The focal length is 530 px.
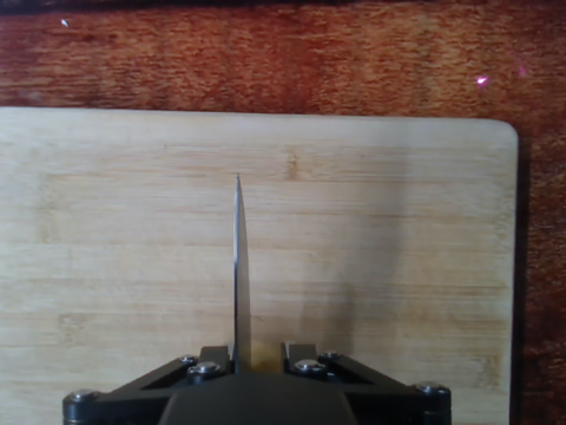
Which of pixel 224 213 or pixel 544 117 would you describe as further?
pixel 544 117

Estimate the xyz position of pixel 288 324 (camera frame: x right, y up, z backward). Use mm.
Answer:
(3, -64, -308)

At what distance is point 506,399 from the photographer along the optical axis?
1.039 ft

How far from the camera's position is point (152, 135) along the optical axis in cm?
30.3

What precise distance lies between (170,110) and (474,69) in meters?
0.187

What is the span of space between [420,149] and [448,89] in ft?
0.158

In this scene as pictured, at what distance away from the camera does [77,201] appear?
302 mm

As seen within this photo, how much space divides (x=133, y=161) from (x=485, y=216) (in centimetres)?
20.5

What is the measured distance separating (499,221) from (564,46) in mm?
117

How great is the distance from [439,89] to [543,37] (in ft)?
0.231

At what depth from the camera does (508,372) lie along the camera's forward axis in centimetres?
31.6

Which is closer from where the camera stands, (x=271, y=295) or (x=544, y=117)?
(x=271, y=295)

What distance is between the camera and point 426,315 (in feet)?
1.023

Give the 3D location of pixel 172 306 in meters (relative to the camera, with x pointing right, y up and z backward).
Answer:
(-0.064, -0.054, -0.306)

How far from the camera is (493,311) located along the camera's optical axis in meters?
0.314

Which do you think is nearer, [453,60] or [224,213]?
[224,213]

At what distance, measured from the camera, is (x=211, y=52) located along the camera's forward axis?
1.054 ft

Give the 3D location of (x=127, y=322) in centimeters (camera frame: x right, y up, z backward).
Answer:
(-8.9, -6.3, -30.5)

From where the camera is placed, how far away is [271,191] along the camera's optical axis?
1.004ft

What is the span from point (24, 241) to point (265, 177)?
14.3 cm

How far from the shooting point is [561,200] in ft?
1.088
